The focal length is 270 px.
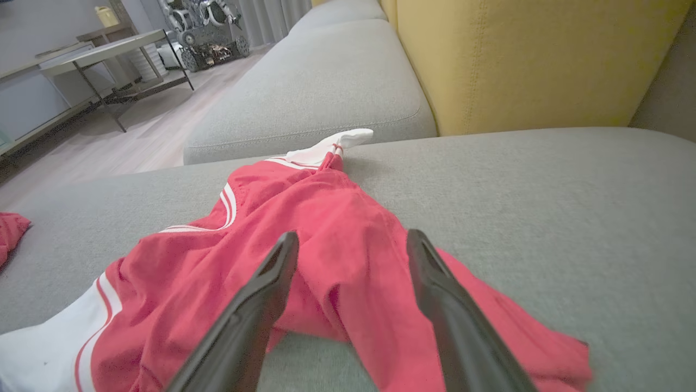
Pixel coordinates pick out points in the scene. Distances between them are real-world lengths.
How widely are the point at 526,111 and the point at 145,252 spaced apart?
52.5 centimetres

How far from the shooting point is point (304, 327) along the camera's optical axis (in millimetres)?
166

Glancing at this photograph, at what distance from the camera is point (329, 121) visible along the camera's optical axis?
0.526m

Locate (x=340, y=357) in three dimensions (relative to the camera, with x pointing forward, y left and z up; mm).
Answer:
(170, 5, -89)

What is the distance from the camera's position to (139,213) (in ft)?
1.075

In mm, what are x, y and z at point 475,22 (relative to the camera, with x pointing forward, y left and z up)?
(366, -178, 273)

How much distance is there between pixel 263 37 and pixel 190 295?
379.9cm

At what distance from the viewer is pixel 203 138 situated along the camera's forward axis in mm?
573

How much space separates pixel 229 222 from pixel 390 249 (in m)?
0.162

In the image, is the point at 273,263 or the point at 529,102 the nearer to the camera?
the point at 273,263

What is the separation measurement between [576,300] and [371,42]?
3.081 ft

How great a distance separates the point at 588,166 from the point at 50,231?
0.656 metres

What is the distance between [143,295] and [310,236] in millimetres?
135

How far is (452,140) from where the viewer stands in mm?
360

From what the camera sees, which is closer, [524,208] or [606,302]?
[606,302]

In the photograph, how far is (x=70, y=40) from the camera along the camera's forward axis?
2197 mm

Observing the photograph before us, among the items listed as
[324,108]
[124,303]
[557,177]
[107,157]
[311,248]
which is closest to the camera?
[311,248]

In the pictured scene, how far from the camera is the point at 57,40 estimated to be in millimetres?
2088

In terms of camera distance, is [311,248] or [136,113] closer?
[311,248]

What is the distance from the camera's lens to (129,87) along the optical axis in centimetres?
244.8

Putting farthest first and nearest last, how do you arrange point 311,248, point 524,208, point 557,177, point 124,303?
point 557,177 > point 524,208 > point 124,303 > point 311,248

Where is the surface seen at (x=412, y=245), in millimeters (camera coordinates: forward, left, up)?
(100, -24, -10)

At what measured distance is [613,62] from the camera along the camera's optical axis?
358 millimetres
